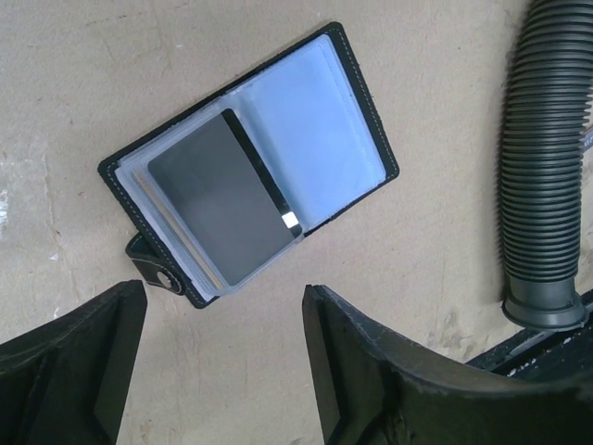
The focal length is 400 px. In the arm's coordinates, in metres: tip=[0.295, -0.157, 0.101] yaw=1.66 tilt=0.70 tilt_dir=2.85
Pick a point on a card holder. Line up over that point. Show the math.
Card holder: pixel (263, 161)
Going straight down, the gripper lands at: (187, 241)
Gap right in the picture ≈ 0.045 m
Gap up in the picture ≈ 0.043 m
Picture right, in the arm's axes = (cos(yaw), sin(yaw)) = (cos(1.66), sin(1.66)) = (-0.089, 0.996)
Picture up, in the arm's axes = (-sin(yaw), cos(yaw)) = (-0.996, -0.089)
Move = gap right × picture right + gap up × picture up = 0.045 × (-0.089, 0.996) + 0.043 × (-0.996, -0.089) = (-0.047, 0.041) m
Goal = tip + move = (0.295, -0.157) + (-0.047, 0.041) = (0.248, -0.116) m
Distance to move = √((-0.047)² + 0.041²) = 0.062 m
Already lined up (within 0.02 m)? 0.062 ≥ 0.02, so no
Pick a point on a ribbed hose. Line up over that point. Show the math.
Ribbed hose: pixel (563, 37)
Going straight down, the gripper lands at: (187, 241)
Gap right in the picture ≈ 0.233 m
Gap up in the picture ≈ 0.120 m
Picture right, in the arm's axes = (cos(yaw), sin(yaw)) = (cos(1.66), sin(1.66)) = (-0.089, 0.996)
Picture up, in the arm's axes = (-sin(yaw), cos(yaw)) = (-0.996, -0.089)
Move = gap right × picture right + gap up × picture up = 0.233 × (-0.089, 0.996) + 0.120 × (-0.996, -0.089) = (-0.140, 0.221) m
Goal = tip + move = (0.295, -0.157) + (-0.140, 0.221) = (0.155, 0.064) m
Distance to move = √((-0.140)² + 0.221²) = 0.262 m
Already lined up (within 0.02 m)? 0.262 ≥ 0.02, so no
